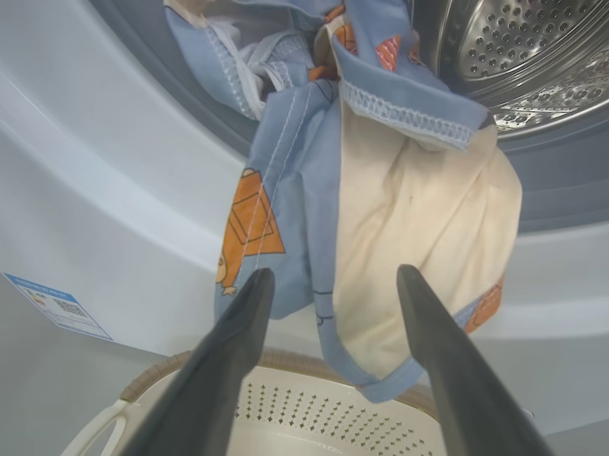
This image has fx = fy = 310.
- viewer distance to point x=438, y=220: 113 mm
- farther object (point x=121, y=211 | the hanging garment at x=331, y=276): point x=121, y=211
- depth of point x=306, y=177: 115 mm
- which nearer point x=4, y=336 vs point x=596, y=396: point x=596, y=396
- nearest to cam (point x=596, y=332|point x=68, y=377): point x=596, y=332
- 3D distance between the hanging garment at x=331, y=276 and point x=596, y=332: 168 mm
